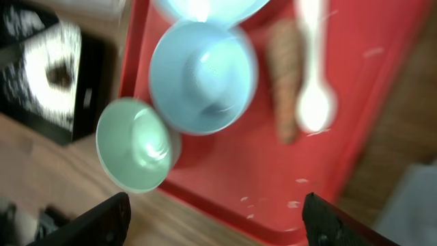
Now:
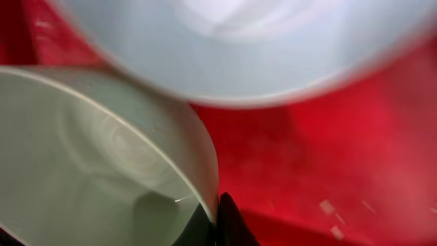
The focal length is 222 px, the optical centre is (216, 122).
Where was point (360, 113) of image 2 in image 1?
[253, 149]
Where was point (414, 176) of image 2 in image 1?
[278, 183]
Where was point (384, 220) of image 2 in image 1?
[270, 209]
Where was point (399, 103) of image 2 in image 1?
[266, 147]
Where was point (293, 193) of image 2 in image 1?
[229, 190]
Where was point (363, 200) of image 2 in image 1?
[260, 196]
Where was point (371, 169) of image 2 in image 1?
[260, 178]
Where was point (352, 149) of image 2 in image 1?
[252, 167]
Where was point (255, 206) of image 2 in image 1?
[211, 197]
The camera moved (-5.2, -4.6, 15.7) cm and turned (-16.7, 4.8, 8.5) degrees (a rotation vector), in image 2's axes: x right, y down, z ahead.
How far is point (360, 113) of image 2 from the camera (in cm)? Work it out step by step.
Match in image 1: (253, 149)
Lens distortion: small
Corrected for the turn = (253, 149) rotated by (16.7, -4.8, -8.5) degrees = (233, 80)
Shift in x = 233 - 360 = -127 px
Pixels from centre = 233 - 216 = 17 px
Depth = (focal length * move right - pixels from centre * move ahead) / shift = (222 * (-5.2) - 17 * 15.7) / (-127) = (-1154.4 - 266.9) / (-127) = -1421.3 / (-127) = 11.2 cm
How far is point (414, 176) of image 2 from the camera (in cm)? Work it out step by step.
Match in image 1: (278, 183)
Lens distortion: small
Corrected for the turn = (278, 183) rotated by (16.7, -4.8, -8.5) degrees = (260, 109)
Shift in x = 260 - 414 = -154 px
Pixels from centre = 260 - 216 = 44 px
Depth = (focal length * move right - pixels from centre * move ahead) / shift = (222 * (-5.2) - 44 * 15.7) / (-154) = (-1154.4 - 690.8) / (-154) = -1845.2 / (-154) = 12.0 cm
